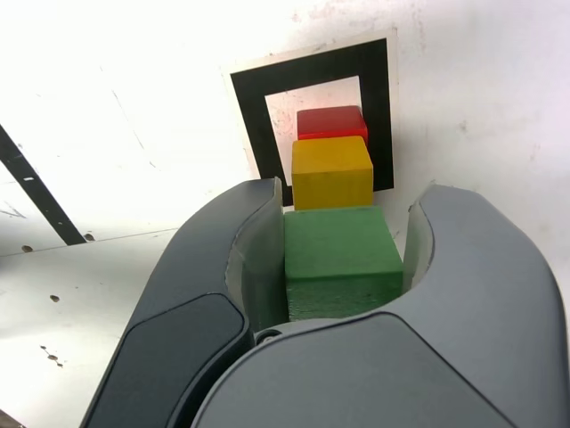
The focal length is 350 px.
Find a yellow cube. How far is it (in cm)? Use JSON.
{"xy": [333, 176], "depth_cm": 17.0}
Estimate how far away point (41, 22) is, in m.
0.207
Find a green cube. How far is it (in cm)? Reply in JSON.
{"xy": [343, 262], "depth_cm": 12.1}
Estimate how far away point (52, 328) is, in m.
0.385
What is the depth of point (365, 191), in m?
0.173
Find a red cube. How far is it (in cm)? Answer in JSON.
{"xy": [329, 122], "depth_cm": 21.1}
